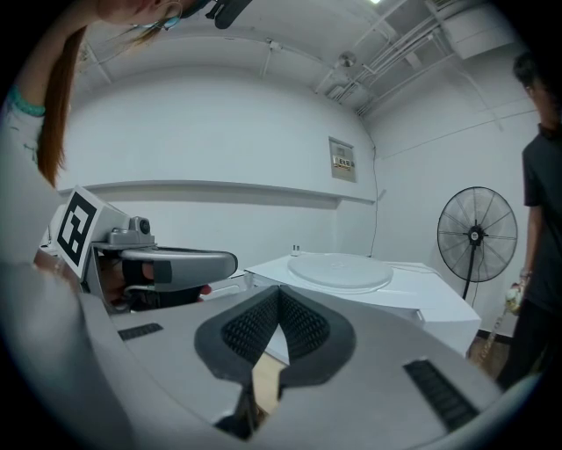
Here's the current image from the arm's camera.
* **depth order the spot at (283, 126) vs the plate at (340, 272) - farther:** The spot at (283, 126).
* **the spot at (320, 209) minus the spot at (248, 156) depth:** 400 mm.
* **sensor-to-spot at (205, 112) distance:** 969 mm.
